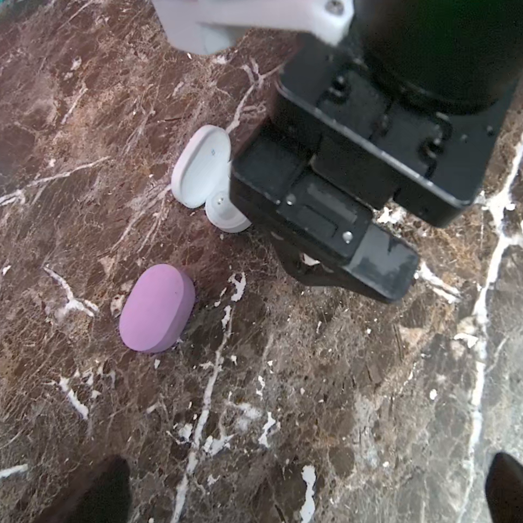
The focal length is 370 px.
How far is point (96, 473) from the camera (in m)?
0.084
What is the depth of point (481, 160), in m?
0.109
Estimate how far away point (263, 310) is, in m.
0.264
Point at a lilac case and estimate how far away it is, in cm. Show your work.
Location: (160, 301)
Opposite edges: (128, 295), (185, 324)
Apparent size = √((185 - 128)² + (324 - 295)²) = 64 px
Actual size ≈ 4.5 cm
Distance from the camera = focal length · actual size / apparent size = 370 · 4.5 / 64 = 26.0 cm
